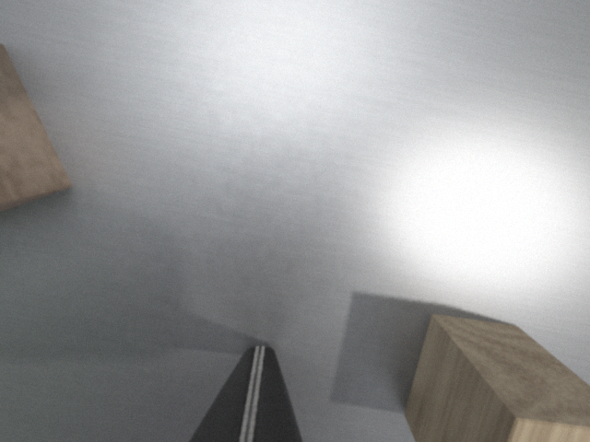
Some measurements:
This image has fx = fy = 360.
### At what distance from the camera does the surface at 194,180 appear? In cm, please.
About 10.4 cm

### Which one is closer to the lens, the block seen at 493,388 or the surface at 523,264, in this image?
The block seen at 493,388

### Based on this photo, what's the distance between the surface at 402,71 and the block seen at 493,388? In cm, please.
About 8.2 cm

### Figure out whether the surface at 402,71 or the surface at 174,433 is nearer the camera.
The surface at 402,71

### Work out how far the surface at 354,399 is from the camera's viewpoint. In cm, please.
About 12.2 cm

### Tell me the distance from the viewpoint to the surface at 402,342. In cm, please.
About 11.7 cm

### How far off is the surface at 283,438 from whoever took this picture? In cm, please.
About 7.8 cm

